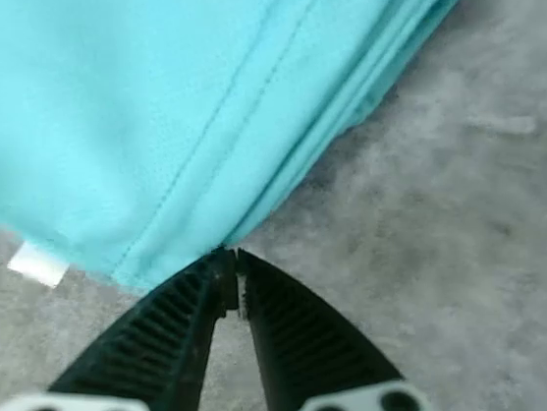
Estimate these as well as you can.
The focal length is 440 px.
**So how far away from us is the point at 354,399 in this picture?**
The scene depth at the point at 354,399 is 7.8 cm.

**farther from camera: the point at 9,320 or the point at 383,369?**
Of the point at 9,320 and the point at 383,369, the one farther from the camera is the point at 9,320.

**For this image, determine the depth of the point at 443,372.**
From the lens, the point at 443,372 is about 16.3 cm away.

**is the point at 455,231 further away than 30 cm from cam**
No

